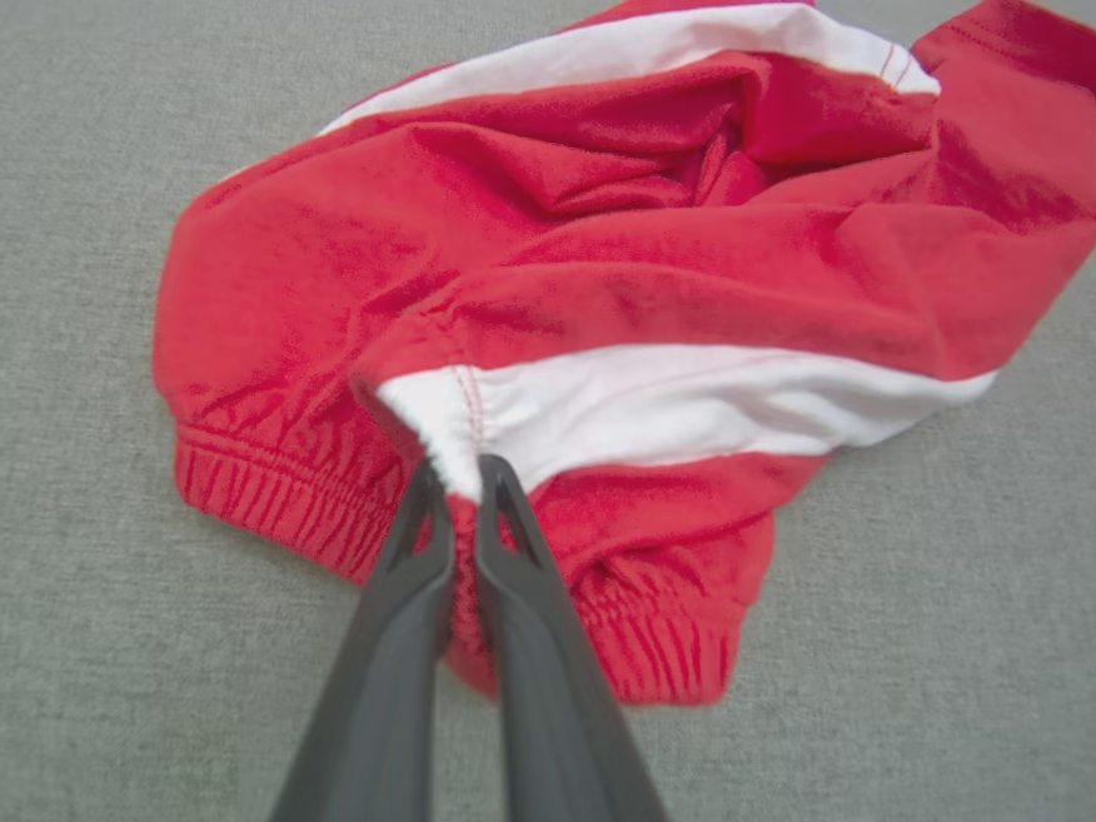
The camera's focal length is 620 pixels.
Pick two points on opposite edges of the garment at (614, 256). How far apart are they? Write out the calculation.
Physical size ≈ 18.0 cm
Opposite edges: (326, 128), (945, 404)
Apparent size = √((945 - 326)² + (404 - 128)²) = 678 px
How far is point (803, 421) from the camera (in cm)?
13.8
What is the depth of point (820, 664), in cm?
15.0
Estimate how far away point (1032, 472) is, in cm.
17.9
